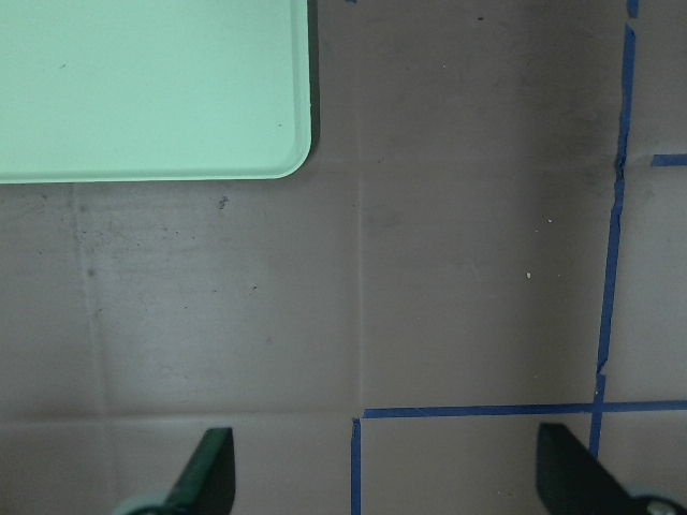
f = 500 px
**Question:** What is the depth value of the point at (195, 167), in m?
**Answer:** That's 0.430 m.

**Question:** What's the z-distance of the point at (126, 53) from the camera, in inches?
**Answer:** Roughly 16.1 in from the viewpoint.

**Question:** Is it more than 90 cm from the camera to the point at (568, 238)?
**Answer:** no

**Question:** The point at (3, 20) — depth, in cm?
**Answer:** 40.2 cm from the camera.

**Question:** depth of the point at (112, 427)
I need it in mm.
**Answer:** 478 mm from the camera.

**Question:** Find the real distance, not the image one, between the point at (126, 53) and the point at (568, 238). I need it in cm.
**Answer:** Close to 41.2 cm.

